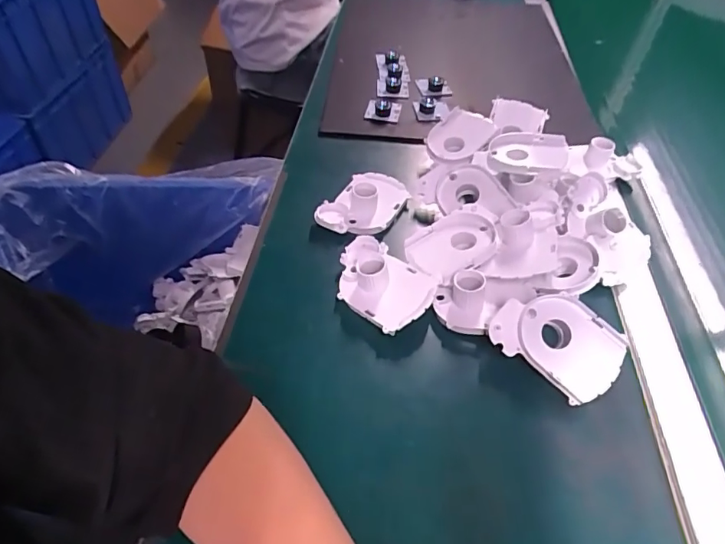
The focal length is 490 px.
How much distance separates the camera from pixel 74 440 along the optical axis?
0.787ft

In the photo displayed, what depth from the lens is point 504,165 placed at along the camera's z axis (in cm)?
51.8

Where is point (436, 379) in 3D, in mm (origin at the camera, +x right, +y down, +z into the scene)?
(60, 87, 402)

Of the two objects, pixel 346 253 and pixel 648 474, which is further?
pixel 346 253

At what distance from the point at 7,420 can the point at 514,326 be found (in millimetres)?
329

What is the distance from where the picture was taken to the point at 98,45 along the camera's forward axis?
148.4 centimetres

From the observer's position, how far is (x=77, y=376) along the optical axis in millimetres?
239

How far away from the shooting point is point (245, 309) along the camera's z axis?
1.453ft

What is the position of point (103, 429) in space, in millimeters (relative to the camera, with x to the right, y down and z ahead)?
(-132, 80, 252)

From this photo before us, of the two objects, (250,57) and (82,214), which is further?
(250,57)

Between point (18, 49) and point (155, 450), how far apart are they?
135.0cm

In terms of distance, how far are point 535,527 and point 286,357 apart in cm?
22.1

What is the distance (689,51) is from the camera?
1.147 metres

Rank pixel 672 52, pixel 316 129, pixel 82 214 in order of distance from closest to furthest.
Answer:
pixel 316 129 < pixel 82 214 < pixel 672 52

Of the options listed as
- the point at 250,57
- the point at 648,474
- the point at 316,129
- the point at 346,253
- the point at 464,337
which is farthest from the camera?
the point at 250,57

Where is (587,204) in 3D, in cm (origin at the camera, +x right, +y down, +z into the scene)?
(21.1, -6.3, 46.3)

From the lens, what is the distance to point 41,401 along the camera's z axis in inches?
8.84

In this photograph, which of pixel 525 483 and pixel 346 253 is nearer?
pixel 525 483

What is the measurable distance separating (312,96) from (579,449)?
501 mm

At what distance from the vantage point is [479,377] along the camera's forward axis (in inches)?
15.72

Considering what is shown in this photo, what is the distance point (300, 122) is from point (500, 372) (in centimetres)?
42.3

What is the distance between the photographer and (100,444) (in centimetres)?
25.2

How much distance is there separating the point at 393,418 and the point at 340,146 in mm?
356
